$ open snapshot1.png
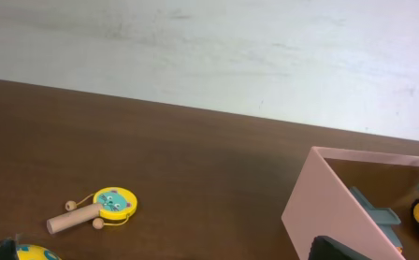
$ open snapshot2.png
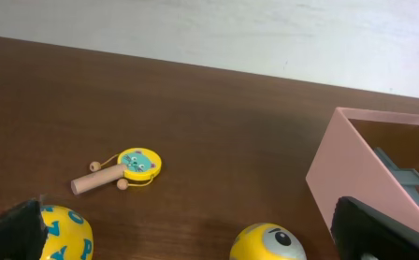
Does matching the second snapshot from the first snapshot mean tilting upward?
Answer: No.
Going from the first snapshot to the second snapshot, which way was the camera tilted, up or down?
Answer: Down.
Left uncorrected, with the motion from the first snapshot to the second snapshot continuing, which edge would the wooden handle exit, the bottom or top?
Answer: Top.
